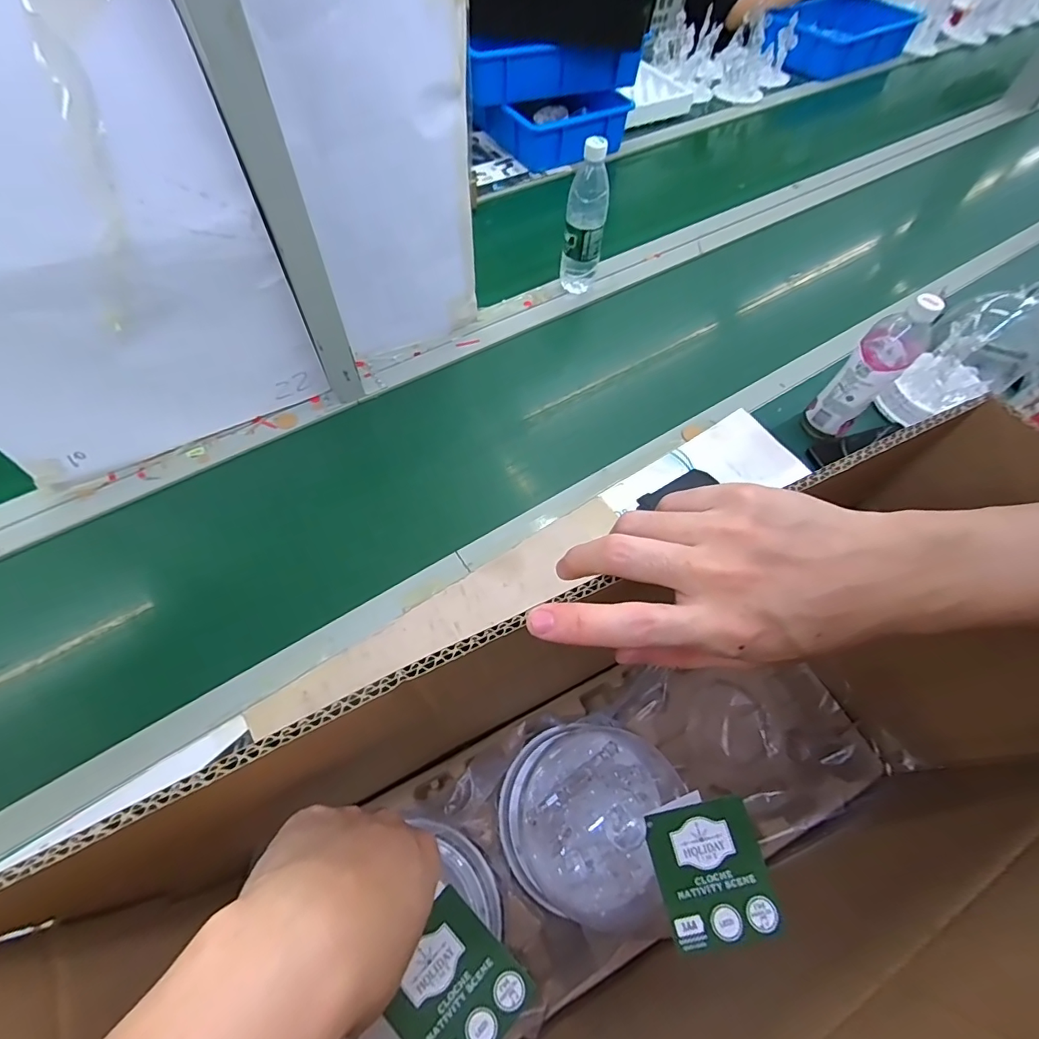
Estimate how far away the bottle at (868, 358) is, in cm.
67.0
